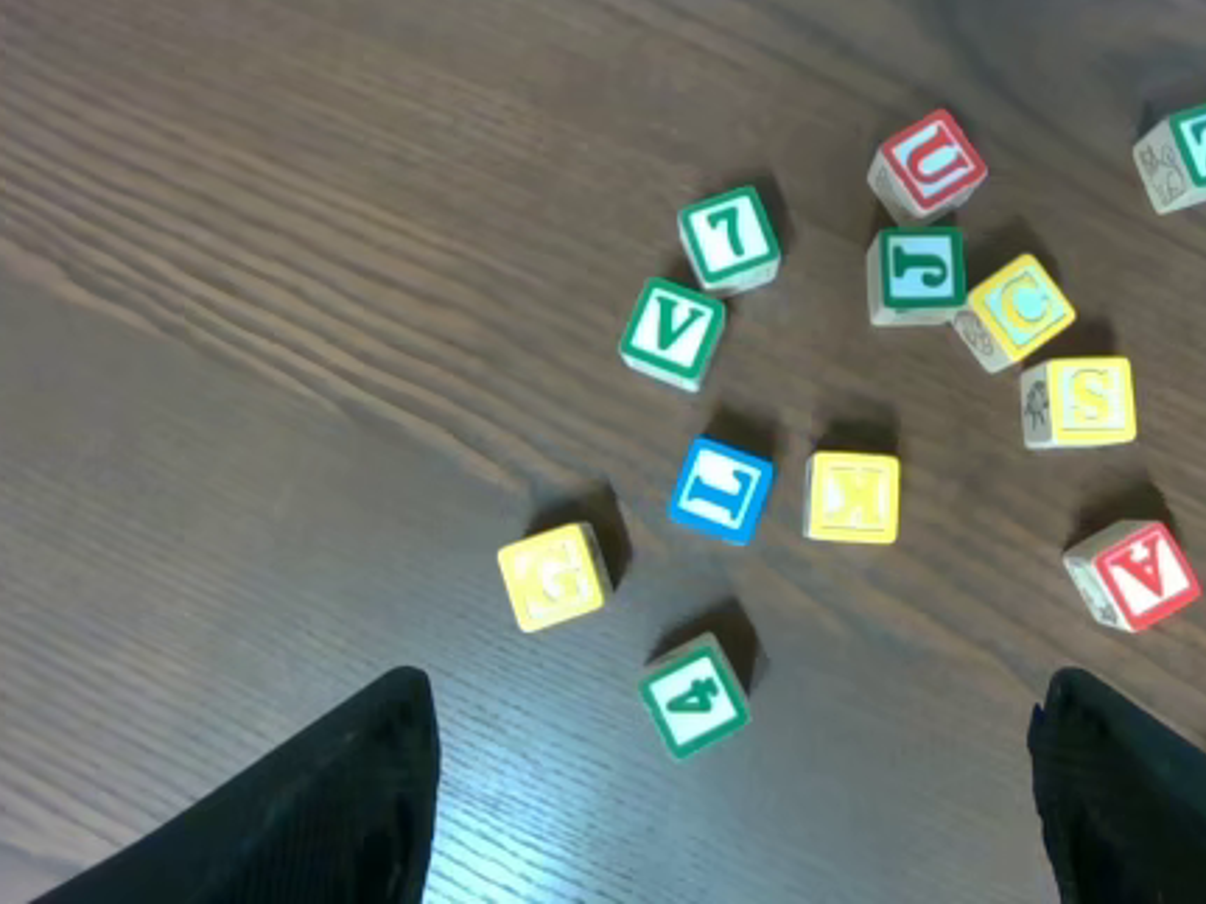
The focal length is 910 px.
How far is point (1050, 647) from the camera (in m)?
0.339
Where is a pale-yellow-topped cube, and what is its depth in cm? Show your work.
Pixel: (558, 580)
Edges: (508, 592), (600, 561)
Size in the image = √((600 − 508)² + (592 − 561)²) = 97 px
Real size ≈ 3.3 cm
Distance = focal length × real size / size in the image = 910 × 3.3 / 97 = 31.0 cm
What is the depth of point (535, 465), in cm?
34.6
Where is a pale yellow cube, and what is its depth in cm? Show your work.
Pixel: (1078, 412)
Edges: (1022, 403), (1131, 403)
Size in the image = 1131 − 1022 = 109 px
Real size ≈ 3.7 cm
Distance = focal length × real size / size in the image = 910 × 3.7 / 109 = 30.9 cm
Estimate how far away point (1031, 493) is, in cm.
34.6
